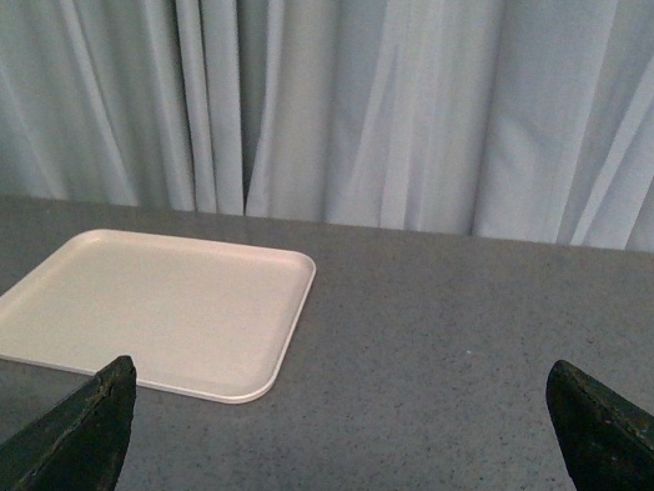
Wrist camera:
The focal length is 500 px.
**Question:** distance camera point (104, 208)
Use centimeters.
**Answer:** about 72.2 centimeters

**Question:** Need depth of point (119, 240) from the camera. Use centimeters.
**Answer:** about 63.1 centimeters

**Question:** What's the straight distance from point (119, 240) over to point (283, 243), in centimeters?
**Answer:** about 21.4 centimeters

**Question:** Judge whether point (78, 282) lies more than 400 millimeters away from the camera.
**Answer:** yes

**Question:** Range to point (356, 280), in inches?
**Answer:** about 22.1 inches

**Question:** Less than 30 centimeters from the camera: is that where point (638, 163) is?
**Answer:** no

